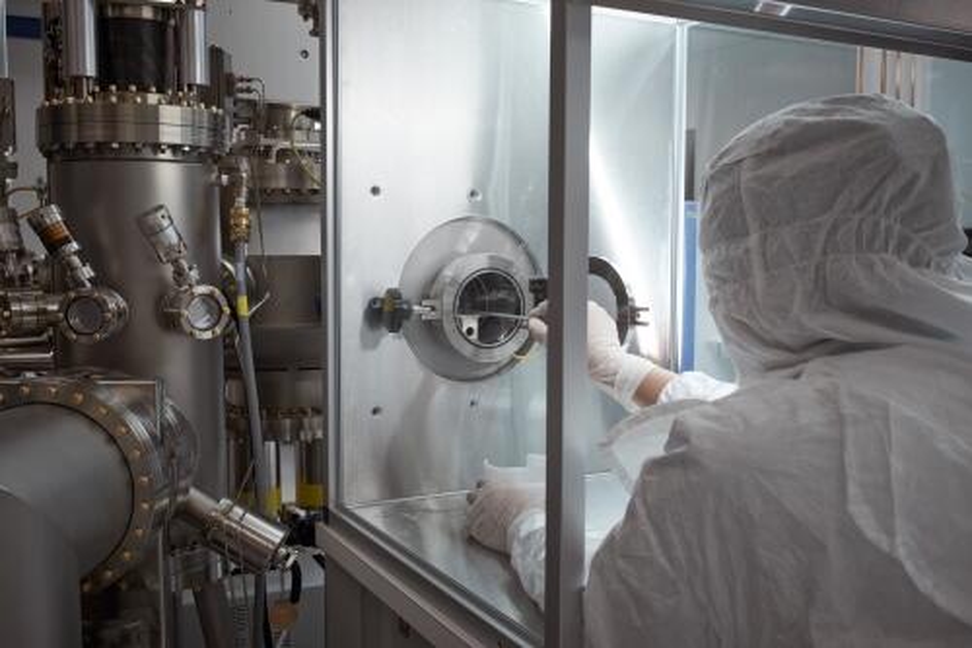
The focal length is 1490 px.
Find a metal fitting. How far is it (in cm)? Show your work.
Position in the image: (187, 290)
Edges: (150, 211), (210, 339)
Apparent span = sqrt((210 - 150)^2 + (339 - 211)^2) = 141 px
Physical span ≈ 20.7 cm
Distance = focal length * physical span / apparent span = 1490 * 20.7 / 141 = 218.7 cm
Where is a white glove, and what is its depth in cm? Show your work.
Position in the image: (603, 355)
Edges: (541, 304), (640, 384)
Apparent span = sqrt((640 - 541)^2 + (384 - 304)^2) = 127 px
Physical span ≈ 18.9 cm
Distance = focal length * physical span / apparent span = 1490 * 18.9 / 127 = 221.7 cm
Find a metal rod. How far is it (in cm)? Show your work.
Position in the image: (193, 49)
Edges: (191, 8), (195, 86)
Apparent span = sqrt((195 - 191)^2 + (86 - 8)^2) = 78 px
Physical span ≈ 11.4 cm
Distance = focal length * physical span / apparent span = 1490 * 11.4 / 78 = 217.8 cm
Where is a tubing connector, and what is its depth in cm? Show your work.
Position in the image: (238, 534)
Edges: (183, 503), (290, 563)
Apparent span = sqrt((290 - 183)^2 + (563 - 503)^2) = 123 px
Physical span ≈ 17.8 cm
Distance = focal length * physical span / apparent span = 1490 * 17.8 / 123 = 215.6 cm
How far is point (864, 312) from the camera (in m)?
1.682
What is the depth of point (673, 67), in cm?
238.7
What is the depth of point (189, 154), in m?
2.197
